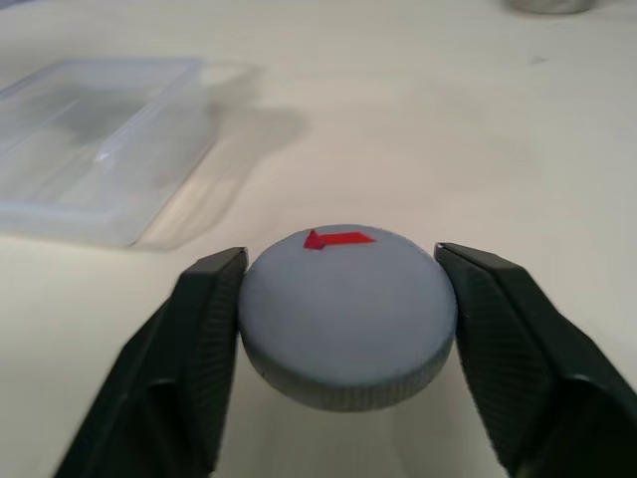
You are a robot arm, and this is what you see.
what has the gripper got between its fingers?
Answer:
a round grey cap-like object
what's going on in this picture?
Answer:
two dark gripper fingers are holding a round grey cap-like object with a red arrow mark over a pale surface, with a clear plastic container off to the left.
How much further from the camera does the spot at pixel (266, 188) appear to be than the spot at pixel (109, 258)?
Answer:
30 mm
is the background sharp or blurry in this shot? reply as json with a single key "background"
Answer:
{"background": "blurry"}
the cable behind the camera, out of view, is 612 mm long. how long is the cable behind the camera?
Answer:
612 mm
